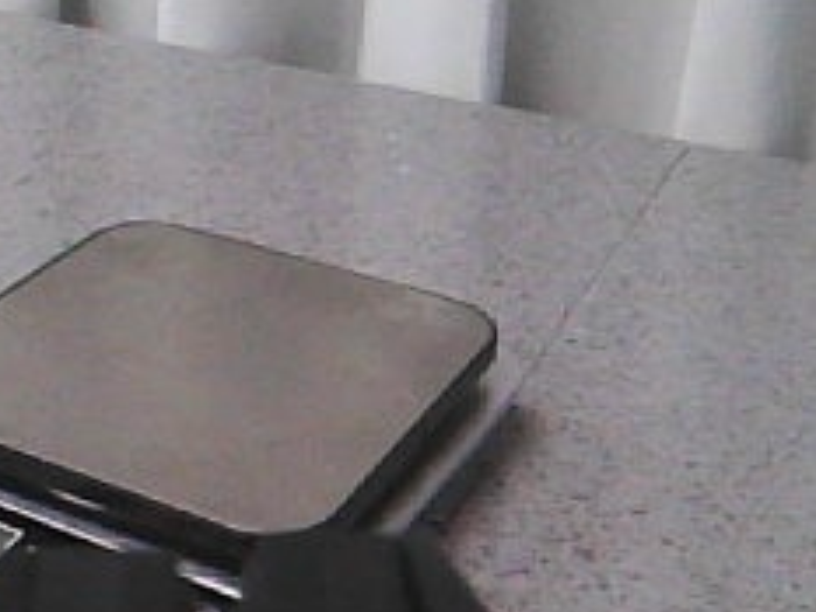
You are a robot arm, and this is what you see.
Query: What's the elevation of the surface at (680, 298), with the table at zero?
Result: 0 millimetres
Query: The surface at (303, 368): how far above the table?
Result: 37 millimetres
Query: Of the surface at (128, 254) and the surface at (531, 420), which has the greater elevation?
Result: The surface at (128, 254)
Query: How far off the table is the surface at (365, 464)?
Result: 37 millimetres
